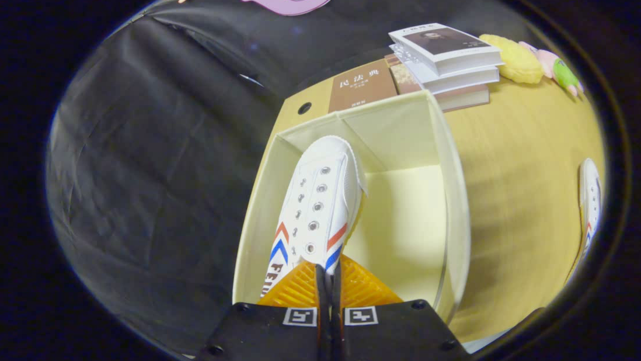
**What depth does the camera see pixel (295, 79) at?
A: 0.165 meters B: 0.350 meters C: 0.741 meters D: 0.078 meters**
C: 0.741 meters

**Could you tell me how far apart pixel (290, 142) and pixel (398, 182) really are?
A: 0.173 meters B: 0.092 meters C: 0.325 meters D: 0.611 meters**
A: 0.173 meters

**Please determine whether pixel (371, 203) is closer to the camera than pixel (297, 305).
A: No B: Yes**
A: No

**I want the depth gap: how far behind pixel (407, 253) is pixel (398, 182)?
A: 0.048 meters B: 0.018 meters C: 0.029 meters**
A: 0.048 meters

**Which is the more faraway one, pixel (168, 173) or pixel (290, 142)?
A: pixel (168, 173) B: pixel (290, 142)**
A: pixel (168, 173)

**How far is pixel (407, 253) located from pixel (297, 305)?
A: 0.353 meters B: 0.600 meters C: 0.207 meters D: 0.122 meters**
C: 0.207 meters

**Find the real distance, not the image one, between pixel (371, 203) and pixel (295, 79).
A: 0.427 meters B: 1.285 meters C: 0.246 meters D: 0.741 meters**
D: 0.741 meters

